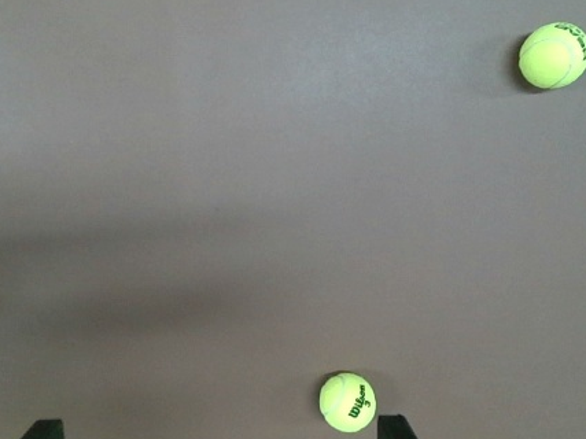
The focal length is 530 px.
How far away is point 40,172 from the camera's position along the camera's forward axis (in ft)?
2.03

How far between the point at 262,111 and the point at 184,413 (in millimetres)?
399

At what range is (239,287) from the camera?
65.2 cm

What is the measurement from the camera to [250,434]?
0.69 metres

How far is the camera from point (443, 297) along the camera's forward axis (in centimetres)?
66.2

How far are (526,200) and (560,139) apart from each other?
0.259 feet

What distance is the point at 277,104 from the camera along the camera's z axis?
61.3cm

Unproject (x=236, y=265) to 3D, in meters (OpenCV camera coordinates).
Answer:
(-0.070, 0.056, 0.647)

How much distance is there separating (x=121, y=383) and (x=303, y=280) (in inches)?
10.79

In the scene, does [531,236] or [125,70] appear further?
[531,236]

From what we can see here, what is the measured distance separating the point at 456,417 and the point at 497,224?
256mm

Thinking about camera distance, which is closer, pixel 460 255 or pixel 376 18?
pixel 376 18

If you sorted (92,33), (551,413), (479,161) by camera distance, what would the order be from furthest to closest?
(551,413)
(479,161)
(92,33)

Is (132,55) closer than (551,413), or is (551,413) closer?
(132,55)

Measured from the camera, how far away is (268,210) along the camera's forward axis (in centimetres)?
63.6

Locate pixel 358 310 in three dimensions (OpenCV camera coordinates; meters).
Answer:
(0.080, 0.113, 0.662)

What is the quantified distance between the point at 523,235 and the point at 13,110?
62.4 centimetres

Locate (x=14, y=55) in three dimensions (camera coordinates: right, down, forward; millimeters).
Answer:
(-322, -190, 594)

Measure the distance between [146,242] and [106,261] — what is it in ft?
0.19

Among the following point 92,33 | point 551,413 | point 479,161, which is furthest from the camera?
point 551,413

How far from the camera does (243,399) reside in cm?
68.0

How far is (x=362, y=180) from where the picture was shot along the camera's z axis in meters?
0.63

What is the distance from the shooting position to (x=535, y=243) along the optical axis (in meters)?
0.65
